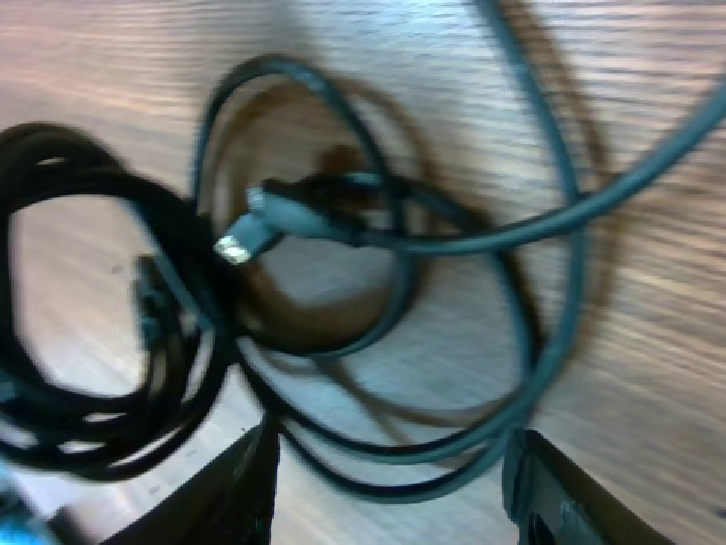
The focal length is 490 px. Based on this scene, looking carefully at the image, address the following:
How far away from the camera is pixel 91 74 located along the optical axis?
25.0 cm

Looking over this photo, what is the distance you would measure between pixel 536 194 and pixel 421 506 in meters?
0.11

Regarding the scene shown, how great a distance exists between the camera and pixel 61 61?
267 millimetres

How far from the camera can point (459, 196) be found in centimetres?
13.2

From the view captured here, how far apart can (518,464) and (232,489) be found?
5.1 centimetres

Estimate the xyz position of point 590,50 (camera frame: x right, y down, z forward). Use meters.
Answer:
(0.050, -0.049, 0.104)

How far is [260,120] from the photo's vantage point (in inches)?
6.95

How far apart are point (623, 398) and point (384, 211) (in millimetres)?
82

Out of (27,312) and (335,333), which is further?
(27,312)

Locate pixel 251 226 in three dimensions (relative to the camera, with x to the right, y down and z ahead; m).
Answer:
(-0.038, -0.016, 0.174)

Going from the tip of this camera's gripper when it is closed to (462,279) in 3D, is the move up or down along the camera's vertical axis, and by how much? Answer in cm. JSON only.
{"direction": "up", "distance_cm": 3.3}

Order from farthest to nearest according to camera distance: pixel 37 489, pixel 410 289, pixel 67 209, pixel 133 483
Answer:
pixel 37 489 > pixel 133 483 > pixel 67 209 > pixel 410 289

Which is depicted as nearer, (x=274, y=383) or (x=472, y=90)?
(x=472, y=90)

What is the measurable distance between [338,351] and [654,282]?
101mm

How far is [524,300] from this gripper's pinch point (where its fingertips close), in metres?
0.06

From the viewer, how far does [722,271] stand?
3.78 inches

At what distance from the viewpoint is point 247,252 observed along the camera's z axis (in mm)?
181

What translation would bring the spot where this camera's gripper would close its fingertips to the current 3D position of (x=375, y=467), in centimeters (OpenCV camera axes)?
(-0.2, 3.5, 8.2)

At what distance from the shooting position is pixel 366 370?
169 millimetres

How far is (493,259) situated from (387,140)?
4.7cm

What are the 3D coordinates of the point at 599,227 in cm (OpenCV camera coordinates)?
(5.5, -1.0, 11.0)

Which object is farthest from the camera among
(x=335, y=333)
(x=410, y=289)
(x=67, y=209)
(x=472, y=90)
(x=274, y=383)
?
(x=67, y=209)

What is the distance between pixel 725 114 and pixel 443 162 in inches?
2.55

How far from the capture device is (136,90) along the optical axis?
0.23 meters

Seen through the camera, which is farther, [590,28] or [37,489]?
[37,489]

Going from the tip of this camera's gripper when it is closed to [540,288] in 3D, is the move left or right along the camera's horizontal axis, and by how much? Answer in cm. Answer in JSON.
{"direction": "right", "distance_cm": 3.9}

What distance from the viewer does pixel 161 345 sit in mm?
187
